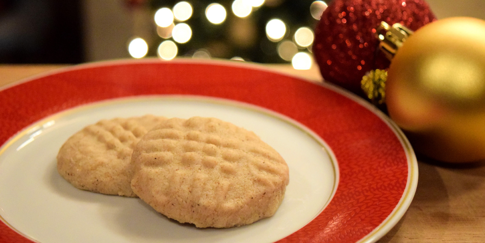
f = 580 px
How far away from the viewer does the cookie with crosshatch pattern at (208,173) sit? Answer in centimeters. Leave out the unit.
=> 23.2
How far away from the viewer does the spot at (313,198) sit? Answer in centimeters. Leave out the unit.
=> 24.7
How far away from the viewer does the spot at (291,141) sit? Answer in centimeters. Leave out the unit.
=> 28.7
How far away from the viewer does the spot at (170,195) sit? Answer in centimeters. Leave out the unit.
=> 22.6
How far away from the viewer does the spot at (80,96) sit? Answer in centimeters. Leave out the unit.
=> 31.5
